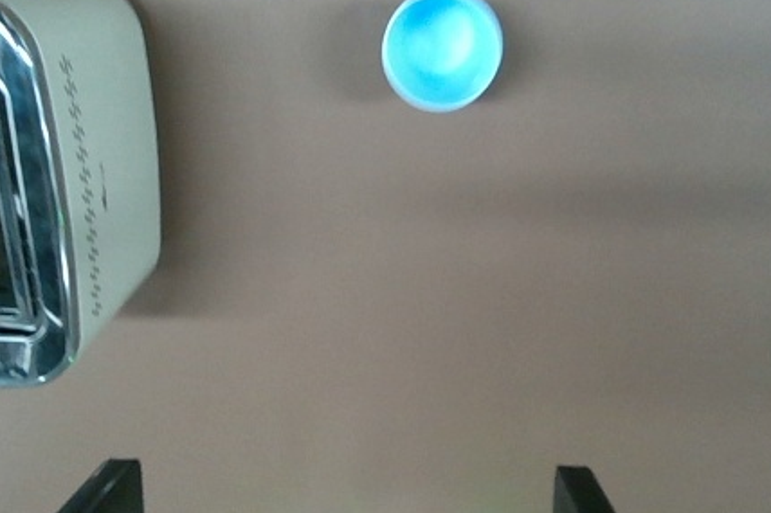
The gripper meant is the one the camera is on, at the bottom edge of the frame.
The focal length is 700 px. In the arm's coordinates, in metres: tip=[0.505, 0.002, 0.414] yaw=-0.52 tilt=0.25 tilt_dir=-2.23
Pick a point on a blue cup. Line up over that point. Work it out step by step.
Blue cup: at (445, 35)
Spot straight below the gripper: (397, 145)
Offset right in the picture ≈ 0.036 m
Offset up in the picture ≈ 0.086 m
Picture right, in the arm's axes = (cos(yaw), sin(yaw)) = (cos(-0.52), sin(-0.52)) = (0.868, -0.497)
Picture up, in the arm's axes = (-sin(yaw), cos(yaw)) = (0.497, 0.868)
Move = offset right × picture right + offset up × picture up = 0.036 × (0.868, -0.497) + 0.086 × (0.497, 0.868) = (0.074, 0.057) m
Goal = tip + move = (0.505, 0.002) + (0.074, 0.057) = (0.579, 0.059) m
Distance to move = √(0.074² + 0.057²) = 0.093 m
Lined up already (within 0.02 m)? 0.093 ≥ 0.02, so no
